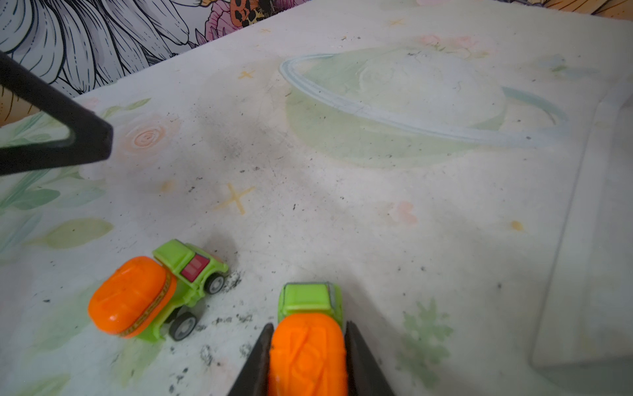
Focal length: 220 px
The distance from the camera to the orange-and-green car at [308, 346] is 7.2 centimetres.
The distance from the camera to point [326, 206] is 15.0 centimetres.
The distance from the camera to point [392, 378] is 9.6 centimetres.
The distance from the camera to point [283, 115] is 21.5 centimetres.
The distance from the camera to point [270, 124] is 21.0 centimetres.
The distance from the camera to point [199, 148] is 20.2 centimetres.
